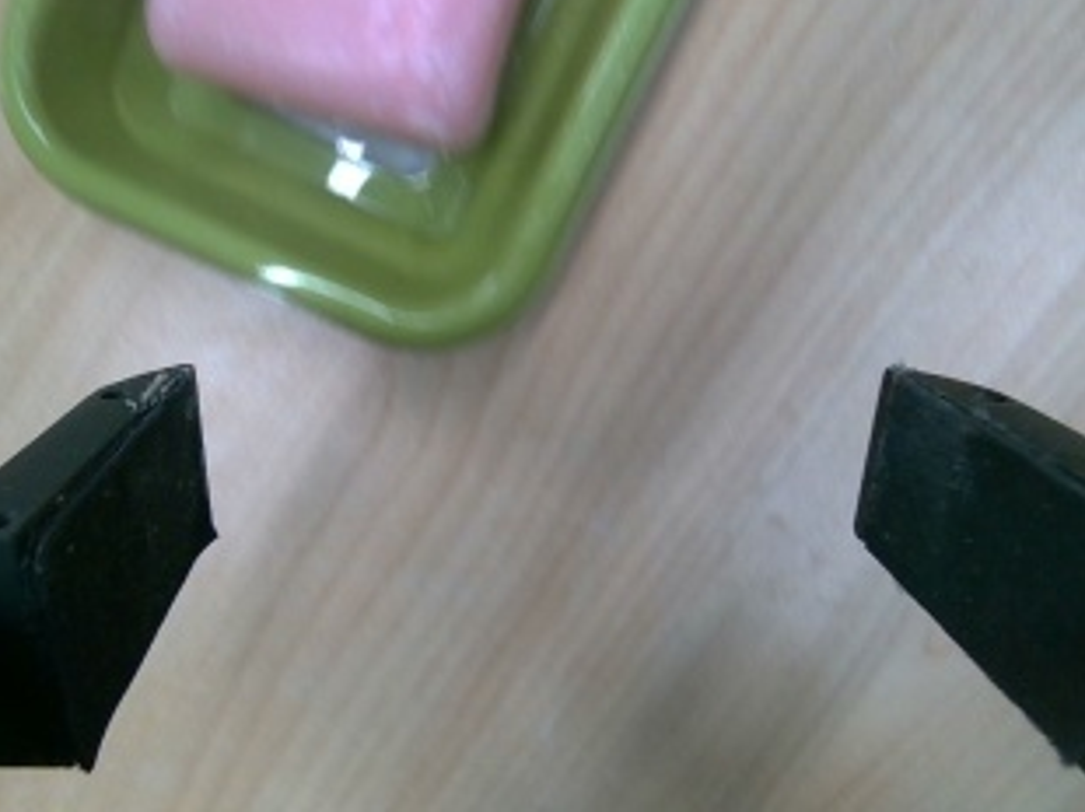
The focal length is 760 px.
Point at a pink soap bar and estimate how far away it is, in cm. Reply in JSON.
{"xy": [369, 50], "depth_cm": 10.5}
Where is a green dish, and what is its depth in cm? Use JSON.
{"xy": [414, 257], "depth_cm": 13.5}
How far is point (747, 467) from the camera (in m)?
0.158
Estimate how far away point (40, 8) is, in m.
0.113
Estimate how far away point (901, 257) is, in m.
0.147
